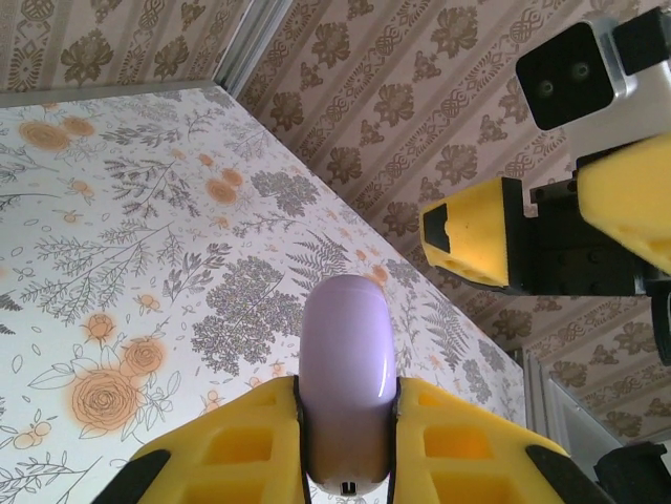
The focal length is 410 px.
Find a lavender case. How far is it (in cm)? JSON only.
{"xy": [346, 357], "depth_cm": 7.7}
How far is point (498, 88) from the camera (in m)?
0.600
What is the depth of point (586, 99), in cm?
19.2
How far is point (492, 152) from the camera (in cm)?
63.8
